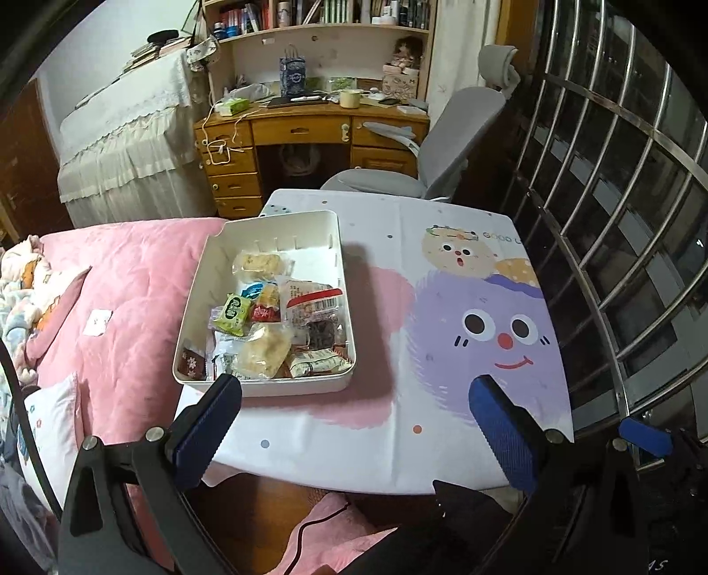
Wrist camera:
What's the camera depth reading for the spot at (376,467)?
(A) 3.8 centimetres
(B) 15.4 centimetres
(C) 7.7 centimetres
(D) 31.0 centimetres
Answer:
(D) 31.0 centimetres
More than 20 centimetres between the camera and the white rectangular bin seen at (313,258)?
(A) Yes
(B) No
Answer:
(A) Yes
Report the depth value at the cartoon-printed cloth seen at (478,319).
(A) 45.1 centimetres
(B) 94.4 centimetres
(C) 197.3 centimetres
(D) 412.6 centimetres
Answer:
(A) 45.1 centimetres
